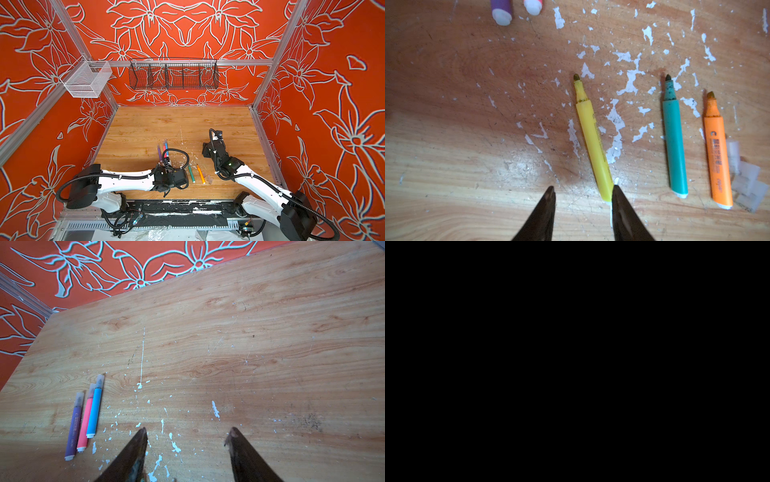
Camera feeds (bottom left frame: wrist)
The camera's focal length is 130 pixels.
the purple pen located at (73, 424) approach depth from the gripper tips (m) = 0.144
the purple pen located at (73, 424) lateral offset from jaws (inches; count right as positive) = -9.8
